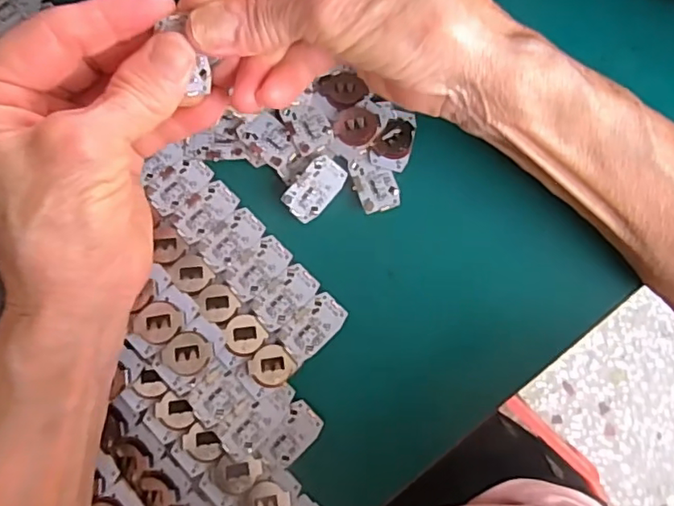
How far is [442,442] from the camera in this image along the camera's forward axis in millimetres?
255

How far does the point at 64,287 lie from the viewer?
189 mm

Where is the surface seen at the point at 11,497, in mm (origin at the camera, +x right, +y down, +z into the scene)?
(-112, 83, 204)

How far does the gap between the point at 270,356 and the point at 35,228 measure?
11.0cm

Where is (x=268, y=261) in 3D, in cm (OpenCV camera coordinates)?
(-3.1, 0.3, 25.7)

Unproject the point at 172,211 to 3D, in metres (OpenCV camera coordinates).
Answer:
(-0.076, -0.020, 0.259)

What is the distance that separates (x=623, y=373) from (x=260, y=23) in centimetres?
96.7

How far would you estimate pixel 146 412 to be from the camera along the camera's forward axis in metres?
0.250

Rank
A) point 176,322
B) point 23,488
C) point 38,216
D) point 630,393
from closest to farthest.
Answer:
point 38,216
point 23,488
point 176,322
point 630,393

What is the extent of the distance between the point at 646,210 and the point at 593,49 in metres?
0.101

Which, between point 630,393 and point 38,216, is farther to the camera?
point 630,393

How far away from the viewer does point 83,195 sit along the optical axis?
0.611 feet

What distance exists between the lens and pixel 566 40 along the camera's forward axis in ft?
0.862

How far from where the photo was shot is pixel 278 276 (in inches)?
10.08

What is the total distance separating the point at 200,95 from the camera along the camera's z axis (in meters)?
0.216

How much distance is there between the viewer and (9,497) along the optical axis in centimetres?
20.3

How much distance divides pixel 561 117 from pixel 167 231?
176mm

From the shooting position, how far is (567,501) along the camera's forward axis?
39.3cm

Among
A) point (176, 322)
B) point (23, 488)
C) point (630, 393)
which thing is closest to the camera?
point (23, 488)

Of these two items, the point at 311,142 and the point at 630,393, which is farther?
the point at 630,393

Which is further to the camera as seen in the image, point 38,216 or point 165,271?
point 165,271

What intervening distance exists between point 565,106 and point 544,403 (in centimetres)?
87.9

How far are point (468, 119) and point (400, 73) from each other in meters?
0.035
